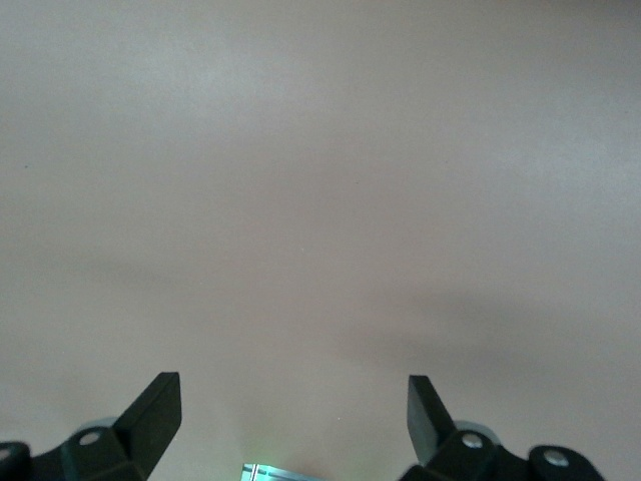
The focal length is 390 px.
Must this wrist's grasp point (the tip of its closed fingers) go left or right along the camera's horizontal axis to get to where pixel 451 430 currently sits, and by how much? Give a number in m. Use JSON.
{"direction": "right", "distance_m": 0.049}

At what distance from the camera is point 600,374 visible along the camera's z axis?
59.1cm

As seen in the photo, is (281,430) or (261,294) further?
(281,430)

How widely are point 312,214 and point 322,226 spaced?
2.2 cm

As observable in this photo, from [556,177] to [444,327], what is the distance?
0.879ft

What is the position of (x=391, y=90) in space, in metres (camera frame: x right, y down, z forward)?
(0.094, -0.208, 0.532)

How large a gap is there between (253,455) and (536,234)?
0.57 m

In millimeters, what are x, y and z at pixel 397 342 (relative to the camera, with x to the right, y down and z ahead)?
(115, 155, 601)

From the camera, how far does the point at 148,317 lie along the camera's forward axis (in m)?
0.61

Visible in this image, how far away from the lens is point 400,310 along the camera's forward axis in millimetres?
590

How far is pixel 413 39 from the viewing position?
0.52 meters

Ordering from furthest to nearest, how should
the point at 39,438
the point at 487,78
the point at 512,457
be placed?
the point at 39,438 → the point at 487,78 → the point at 512,457

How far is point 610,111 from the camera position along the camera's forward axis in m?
0.52

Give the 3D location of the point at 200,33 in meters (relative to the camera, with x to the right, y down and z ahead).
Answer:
(-0.169, -0.288, 0.530)

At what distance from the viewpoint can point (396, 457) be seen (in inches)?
25.17

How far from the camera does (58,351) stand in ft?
2.08

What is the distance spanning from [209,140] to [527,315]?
537 millimetres

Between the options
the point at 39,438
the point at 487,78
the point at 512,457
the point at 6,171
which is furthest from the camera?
the point at 39,438

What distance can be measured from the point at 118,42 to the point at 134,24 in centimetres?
3.4

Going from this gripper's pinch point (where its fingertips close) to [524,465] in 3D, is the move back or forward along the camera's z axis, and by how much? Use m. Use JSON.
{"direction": "back", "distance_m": 0.063}

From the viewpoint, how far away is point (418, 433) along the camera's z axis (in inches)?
5.24

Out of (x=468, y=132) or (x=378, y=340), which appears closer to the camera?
(x=468, y=132)

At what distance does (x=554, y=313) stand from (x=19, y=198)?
2.726 feet

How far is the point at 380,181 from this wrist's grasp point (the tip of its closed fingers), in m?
0.43

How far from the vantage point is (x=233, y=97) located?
1.786 ft

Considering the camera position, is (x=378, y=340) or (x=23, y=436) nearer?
(x=378, y=340)

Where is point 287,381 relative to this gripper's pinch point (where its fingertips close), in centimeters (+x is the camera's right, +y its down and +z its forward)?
(-4.6, 16.4, 45.9)
